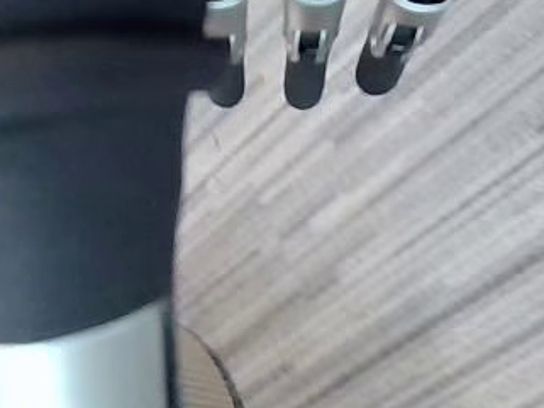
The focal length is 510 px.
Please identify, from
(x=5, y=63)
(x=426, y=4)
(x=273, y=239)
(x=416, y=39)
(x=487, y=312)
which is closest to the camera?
(x=5, y=63)

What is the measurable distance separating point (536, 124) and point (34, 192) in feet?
2.555

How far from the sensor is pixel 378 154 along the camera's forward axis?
853 millimetres

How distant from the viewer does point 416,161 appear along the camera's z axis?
2.649 ft

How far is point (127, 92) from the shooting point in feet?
0.143

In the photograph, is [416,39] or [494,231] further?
[494,231]

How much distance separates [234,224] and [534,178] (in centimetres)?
51.8

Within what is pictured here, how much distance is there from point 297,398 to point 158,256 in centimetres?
76.9

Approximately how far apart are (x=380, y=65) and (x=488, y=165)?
623mm

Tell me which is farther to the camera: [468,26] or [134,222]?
[468,26]

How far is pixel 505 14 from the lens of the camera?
814 millimetres

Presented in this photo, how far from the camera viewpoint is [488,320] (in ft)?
2.149

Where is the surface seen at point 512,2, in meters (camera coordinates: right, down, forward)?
(0.362, -0.306, 0.816)

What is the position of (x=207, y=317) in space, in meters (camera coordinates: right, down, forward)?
(-0.121, 0.213, 0.941)

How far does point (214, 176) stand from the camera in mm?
1098

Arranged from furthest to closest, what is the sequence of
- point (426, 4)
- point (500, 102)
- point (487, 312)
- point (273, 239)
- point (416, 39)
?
point (273, 239) > point (500, 102) > point (487, 312) > point (416, 39) > point (426, 4)

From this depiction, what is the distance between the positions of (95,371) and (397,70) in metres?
0.157

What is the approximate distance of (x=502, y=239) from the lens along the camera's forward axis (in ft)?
2.247

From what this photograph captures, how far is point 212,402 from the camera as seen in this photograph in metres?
0.755

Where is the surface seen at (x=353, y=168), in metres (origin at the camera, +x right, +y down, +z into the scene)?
(0.135, -0.060, 0.876)

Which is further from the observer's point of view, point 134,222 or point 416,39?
point 416,39

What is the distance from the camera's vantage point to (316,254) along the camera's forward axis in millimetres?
851
